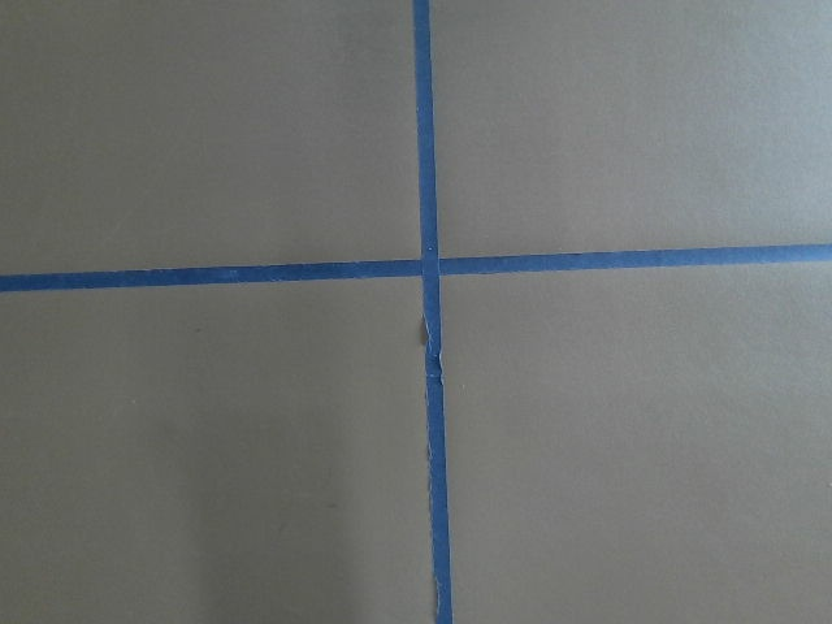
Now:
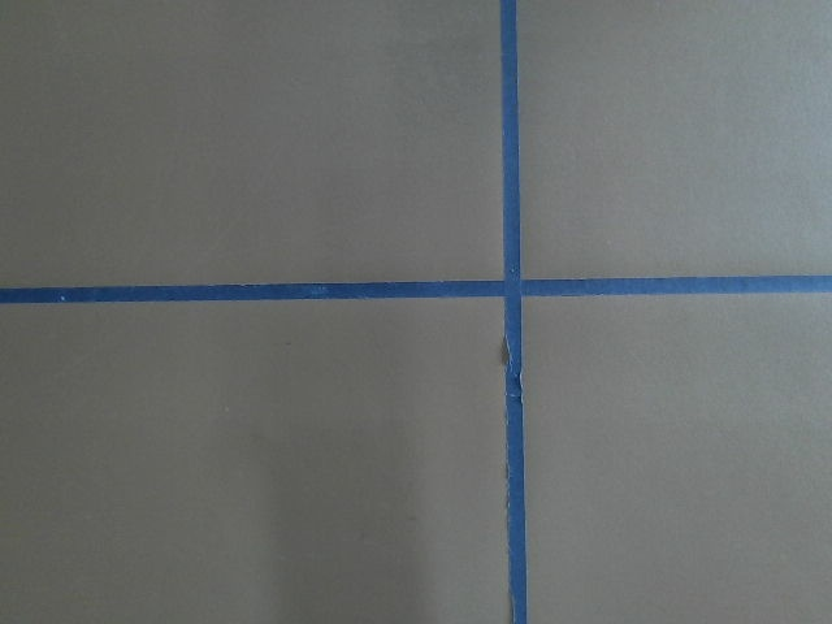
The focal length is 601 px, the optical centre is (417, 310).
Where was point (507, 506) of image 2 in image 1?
[430, 488]
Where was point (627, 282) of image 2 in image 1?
[544, 258]
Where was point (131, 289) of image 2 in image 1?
[27, 277]
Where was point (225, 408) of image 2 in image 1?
[132, 401]
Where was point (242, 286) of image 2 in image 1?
[147, 271]
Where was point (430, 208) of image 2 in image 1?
[344, 187]
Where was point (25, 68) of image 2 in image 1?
out of view
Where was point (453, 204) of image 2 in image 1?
[367, 182]
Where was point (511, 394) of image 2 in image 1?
[431, 374]
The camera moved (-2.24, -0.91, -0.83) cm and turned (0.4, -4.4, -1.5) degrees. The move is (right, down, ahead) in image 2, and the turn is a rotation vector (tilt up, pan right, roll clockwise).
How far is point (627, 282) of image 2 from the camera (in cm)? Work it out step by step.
Same point in image 1: (544, 258)
Lens distortion: small
Corrected for the turn = (544, 258) rotated by (-0.4, 4.4, 1.5) degrees = (594, 265)
Parallax in x = 594 - 627 = -33 px
Pixels from centre = 594 - 417 = 177 px
Depth = (focal length * move right - pixels from centre * move ahead) / parallax = (601 * (-2.24) - 177 * (-0.83)) / (-33) = (-1346.24 - (-146.91)) / (-33) = -1199.33 / (-33) = 36.3 cm
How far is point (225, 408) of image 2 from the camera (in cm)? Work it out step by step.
Same point in image 1: (132, 401)
Lens distortion: small
Corrected for the turn = (132, 401) rotated by (-0.4, 4.4, 1.5) degrees = (184, 396)
Parallax in x = 184 - 225 = -41 px
Pixels from centre = 184 - 417 = -233 px
Depth = (focal length * move right - pixels from centre * move ahead) / parallax = (601 * (-2.24) - (-233) * (-0.83)) / (-41) = (-1346.24 - 193.39) / (-41) = -1539.63 / (-41) = 37.6 cm
